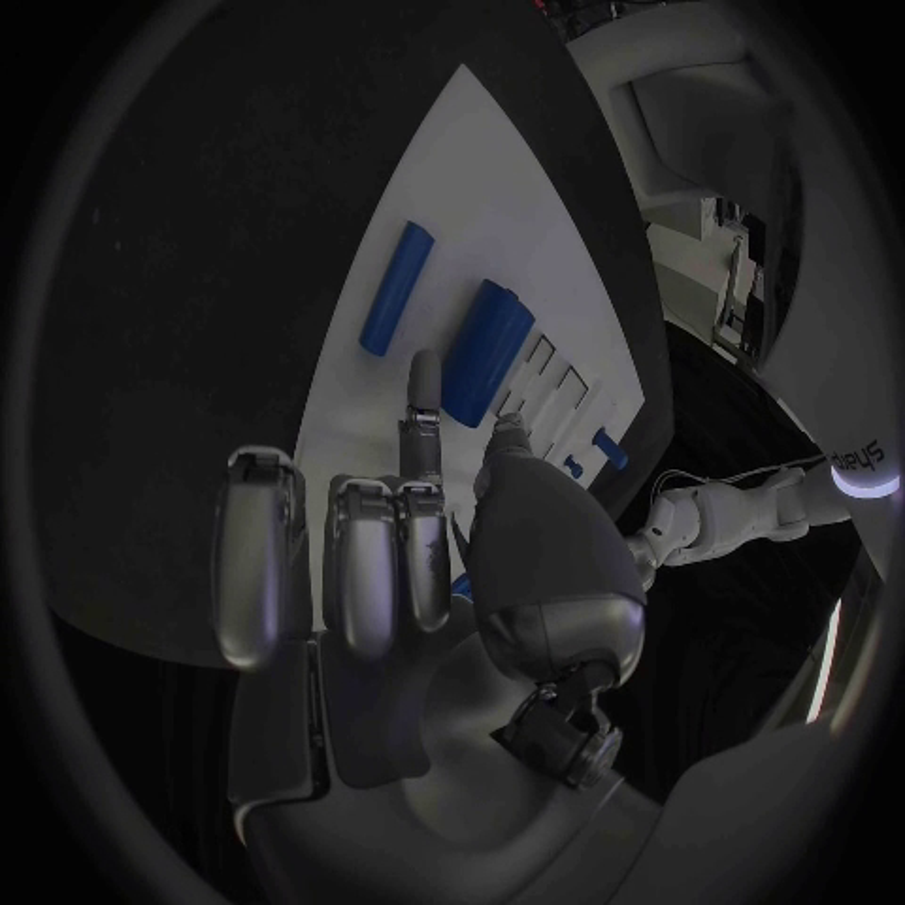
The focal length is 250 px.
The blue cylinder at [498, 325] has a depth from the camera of 12 cm.
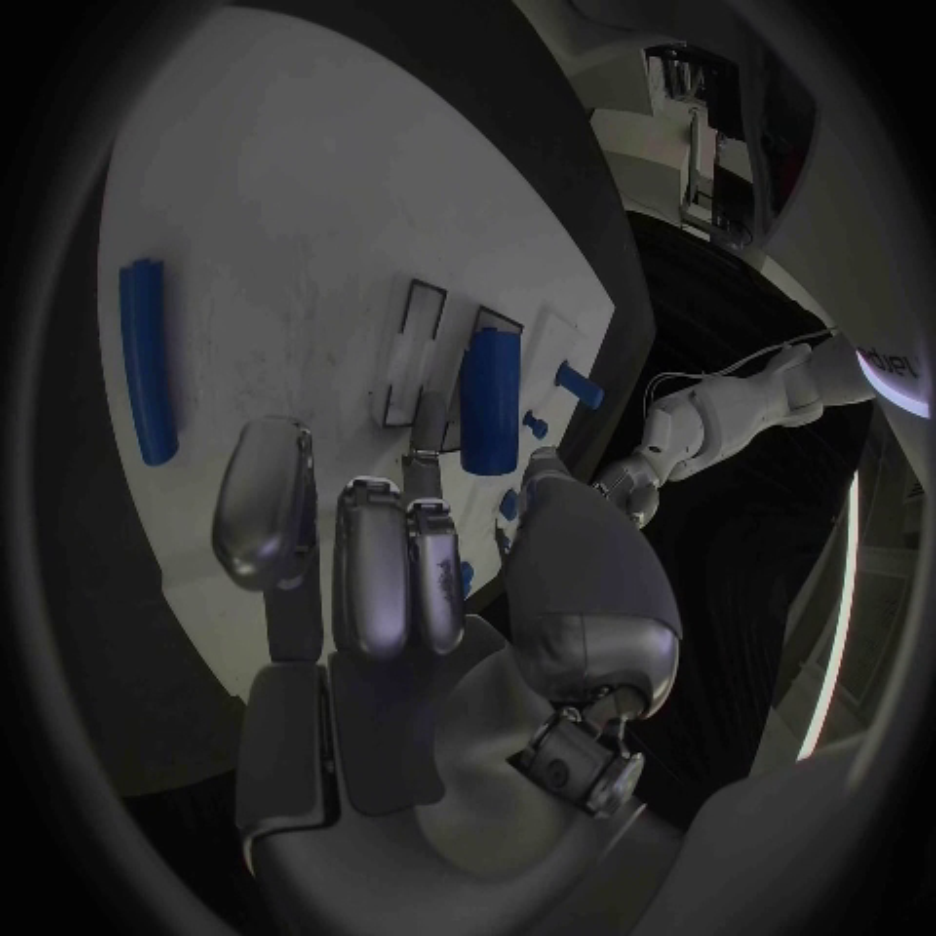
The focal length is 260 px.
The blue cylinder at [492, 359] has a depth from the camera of 12 cm.
